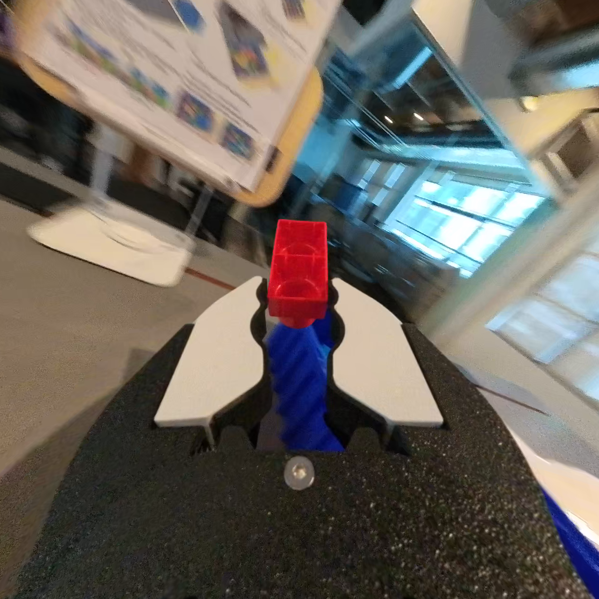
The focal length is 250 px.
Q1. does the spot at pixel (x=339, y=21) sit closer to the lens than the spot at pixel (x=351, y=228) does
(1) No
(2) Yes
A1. 2

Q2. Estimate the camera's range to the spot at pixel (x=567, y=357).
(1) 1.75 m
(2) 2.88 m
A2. 2

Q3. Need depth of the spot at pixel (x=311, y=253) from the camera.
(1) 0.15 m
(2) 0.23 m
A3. 1

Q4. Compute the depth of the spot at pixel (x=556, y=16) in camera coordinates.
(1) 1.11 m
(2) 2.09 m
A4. 2

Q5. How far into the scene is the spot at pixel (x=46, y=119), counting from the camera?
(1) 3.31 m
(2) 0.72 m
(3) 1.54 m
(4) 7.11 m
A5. 3

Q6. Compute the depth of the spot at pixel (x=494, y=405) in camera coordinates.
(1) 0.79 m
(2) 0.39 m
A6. 1

